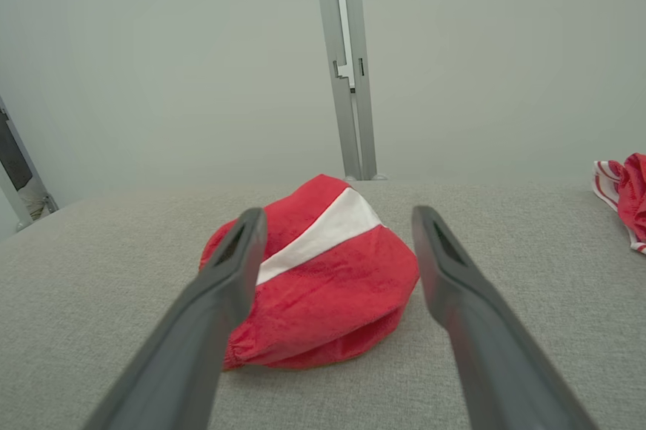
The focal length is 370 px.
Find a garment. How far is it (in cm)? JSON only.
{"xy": [327, 278], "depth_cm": 23.9}
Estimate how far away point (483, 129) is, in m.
0.75
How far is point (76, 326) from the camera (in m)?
0.33
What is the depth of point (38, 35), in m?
0.92
